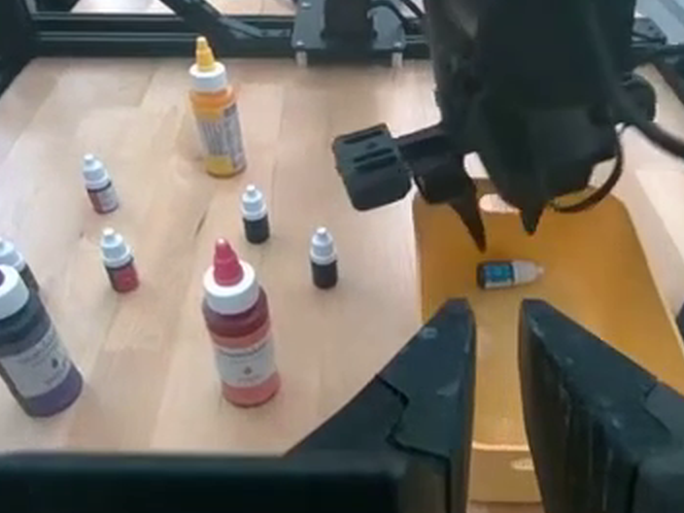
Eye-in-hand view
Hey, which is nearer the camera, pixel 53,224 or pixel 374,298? Pixel 374,298
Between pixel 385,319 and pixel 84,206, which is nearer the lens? Pixel 385,319
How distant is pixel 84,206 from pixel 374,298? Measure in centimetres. 25.6 centimeters
